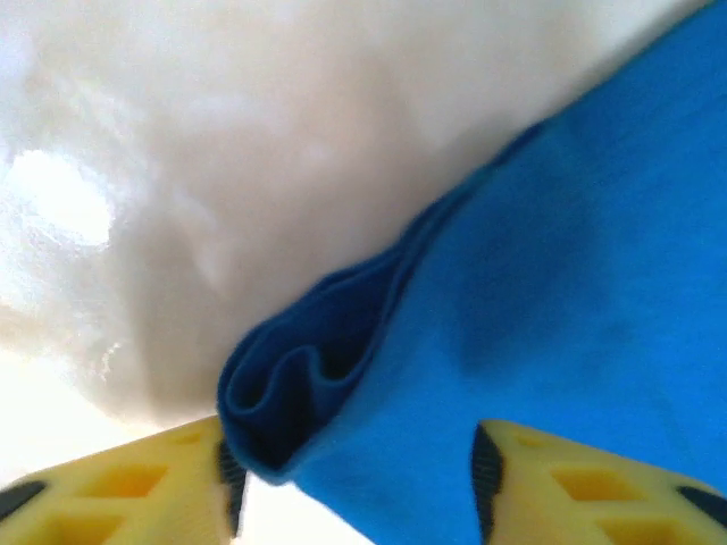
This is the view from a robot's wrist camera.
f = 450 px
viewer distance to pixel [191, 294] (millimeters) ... 88
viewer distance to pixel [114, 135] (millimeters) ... 74
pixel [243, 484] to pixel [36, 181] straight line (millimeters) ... 70
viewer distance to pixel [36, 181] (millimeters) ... 74
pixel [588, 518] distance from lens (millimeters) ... 57
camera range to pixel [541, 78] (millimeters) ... 85
